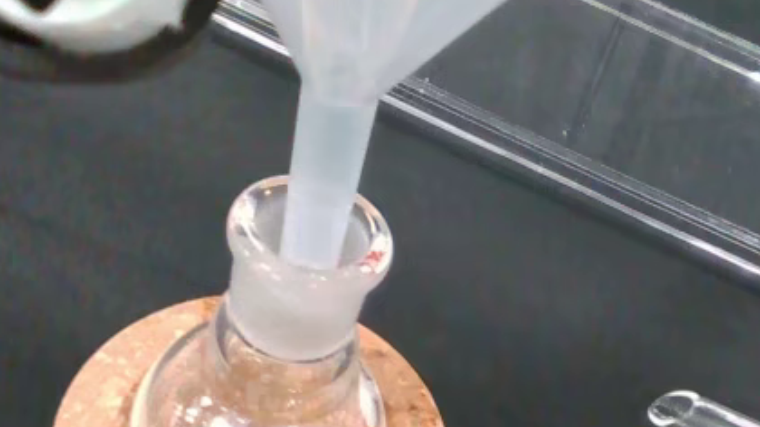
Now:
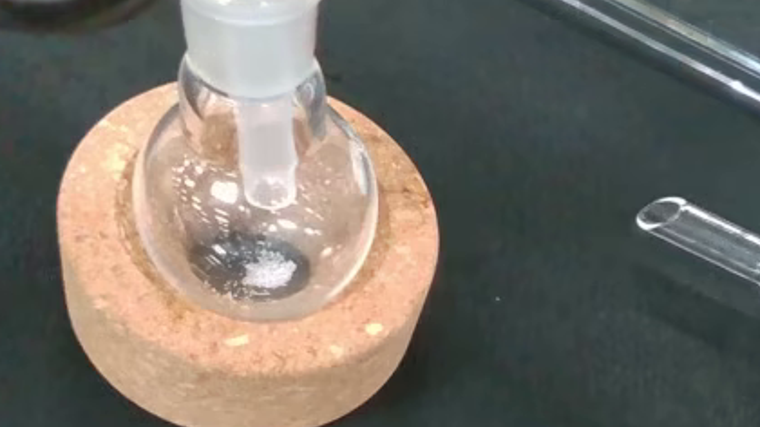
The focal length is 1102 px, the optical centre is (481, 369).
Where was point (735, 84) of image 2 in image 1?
[733, 258]
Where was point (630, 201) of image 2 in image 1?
[640, 391]
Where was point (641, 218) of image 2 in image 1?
[653, 412]
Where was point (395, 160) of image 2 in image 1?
[401, 375]
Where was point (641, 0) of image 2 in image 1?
[638, 179]
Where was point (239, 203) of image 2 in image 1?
out of view
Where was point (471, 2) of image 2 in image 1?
[468, 189]
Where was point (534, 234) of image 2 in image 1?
out of view
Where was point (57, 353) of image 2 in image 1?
out of view
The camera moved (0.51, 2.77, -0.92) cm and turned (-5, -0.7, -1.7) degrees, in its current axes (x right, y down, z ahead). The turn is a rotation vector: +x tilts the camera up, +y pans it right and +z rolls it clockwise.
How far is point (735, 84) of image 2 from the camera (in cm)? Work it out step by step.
Match in image 1: (733, 258)
Lens distortion: small
With the camera's turn undone = (733, 258) rotated by (5, 0.7, 1.7) degrees = (755, 167)
Shift in y = 167 - 84 = 83 px
Pixels from centre = 167 - 369 = -202 px
Depth = (focal length * move down - pixels from centre * move ahead) / shift = (1102 * 2.77 - (-202) * (-0.92)) / 83 = (3052.54 - 185.84) / 83 = 2866.7 / 83 = 34.5 cm
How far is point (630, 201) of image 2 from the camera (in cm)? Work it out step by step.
Match in image 1: (640, 391)
Lens distortion: small
With the camera's turn undone = (640, 391) rotated by (5, 0.7, 1.7) degrees = (655, 300)
Shift in y = 300 - 201 = 99 px
Pixels from centre = 300 - 369 = -69 px
Depth = (focal length * move down - pixels from centre * move ahead) / shift = (1102 * 2.77 - (-69) * (-0.92)) / 99 = (3052.54 - 63.48) / 99 = 2989.06 / 99 = 30.2 cm
